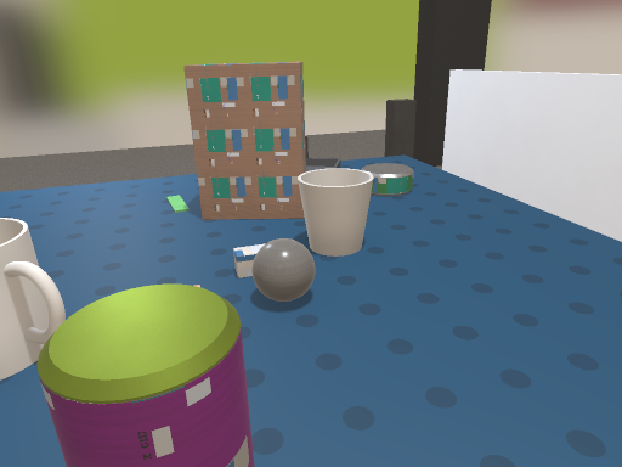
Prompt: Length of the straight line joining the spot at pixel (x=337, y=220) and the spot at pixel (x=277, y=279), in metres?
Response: 0.124

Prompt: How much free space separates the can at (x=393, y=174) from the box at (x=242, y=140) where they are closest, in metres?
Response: 0.102

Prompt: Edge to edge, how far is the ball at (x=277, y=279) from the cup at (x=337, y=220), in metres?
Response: 0.066

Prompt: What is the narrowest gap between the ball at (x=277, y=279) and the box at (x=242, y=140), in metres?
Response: 0.186

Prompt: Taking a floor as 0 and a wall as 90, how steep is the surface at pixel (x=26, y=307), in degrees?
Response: 90

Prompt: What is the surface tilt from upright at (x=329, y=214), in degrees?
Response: 8

